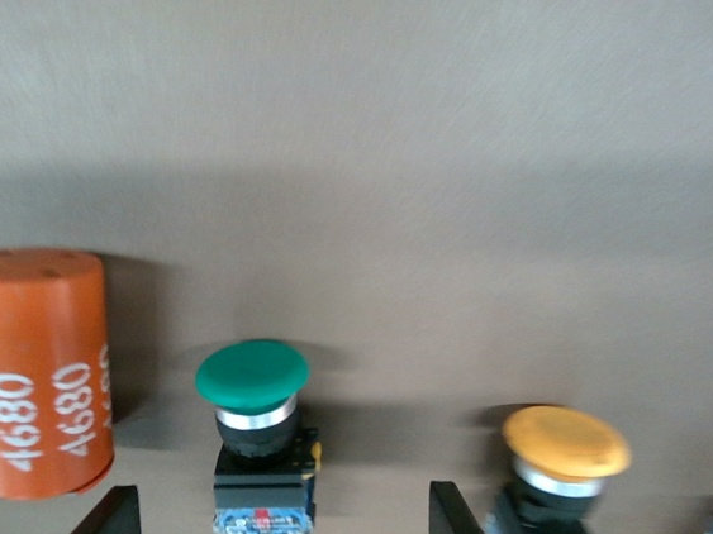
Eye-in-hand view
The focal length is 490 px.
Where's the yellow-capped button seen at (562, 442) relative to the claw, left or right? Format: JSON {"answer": "right"}
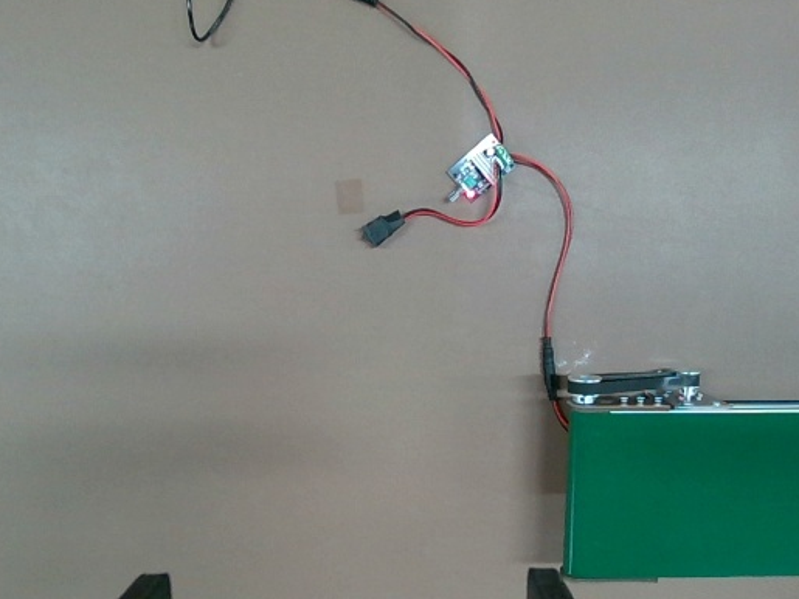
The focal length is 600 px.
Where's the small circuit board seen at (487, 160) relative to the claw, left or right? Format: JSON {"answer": "right"}
